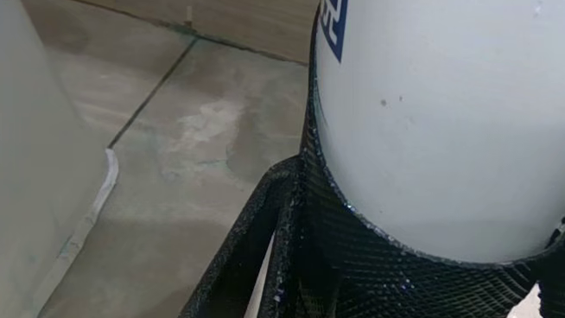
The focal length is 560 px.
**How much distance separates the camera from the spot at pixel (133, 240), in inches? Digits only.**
12.8

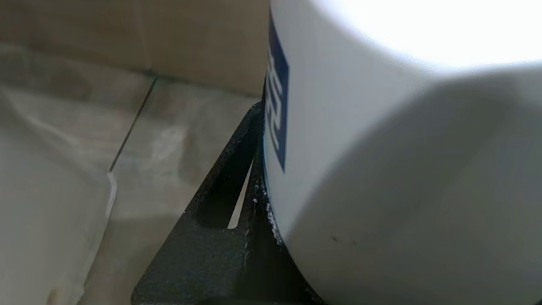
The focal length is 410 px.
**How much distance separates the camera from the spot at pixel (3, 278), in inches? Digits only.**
13.1

